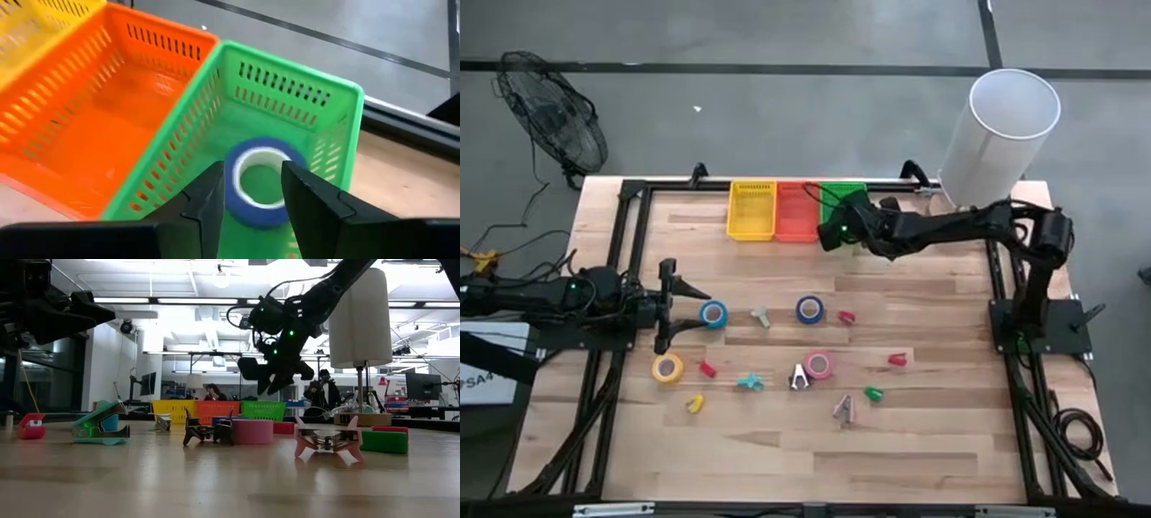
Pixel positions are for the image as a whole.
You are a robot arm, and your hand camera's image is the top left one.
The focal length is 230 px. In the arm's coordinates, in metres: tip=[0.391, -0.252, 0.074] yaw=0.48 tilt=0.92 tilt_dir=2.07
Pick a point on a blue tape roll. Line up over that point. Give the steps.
Blue tape roll: at (260, 179)
Spot straight below the gripper: (252, 200)
Gap right in the picture ≈ 0.008 m
Gap up in the picture ≈ 0.022 m
Picture right, in the arm's axes = (cos(yaw), sin(yaw)) = (cos(0.48), sin(0.48)) = (0.887, 0.462)
Picture up, in the arm's axes = (-sin(yaw), cos(yaw)) = (-0.462, 0.887)
Move = gap right × picture right + gap up × picture up = 0.008 × (0.887, 0.462) + 0.022 × (-0.462, 0.887) = (-0.003, 0.023) m
Goal = tip + move = (0.391, -0.252) + (-0.003, 0.023) = (0.388, -0.229) m
Distance to move = √((-0.003)² + 0.023²) = 0.023 m
Lined up already (within 0.02 m)? 0.023 ≥ 0.02, so no
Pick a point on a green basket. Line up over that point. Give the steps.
Green basket: at (327, 97)
Spot straight below the gripper: (252, 200)
Gap right in the picture ≈ 0.056 m
Gap up in the picture ≈ 0.069 m
Picture right, in the arm's axes = (cos(yaw), sin(yaw)) = (cos(0.48), sin(0.48)) = (0.887, 0.462)
Picture up, in the arm's axes = (-sin(yaw), cos(yaw)) = (-0.462, 0.887)
Move = gap right × picture right + gap up × picture up = 0.056 × (0.887, 0.462) + 0.069 × (-0.462, 0.887) = (0.018, 0.087) m
Goal = tip + move = (0.391, -0.252) + (0.018, 0.087) = (0.409, -0.165) m
Distance to move = √(0.018² + 0.087²) = 0.089 m
Lined up already (within 0.02 m)? 0.089 ≥ 0.02, so no
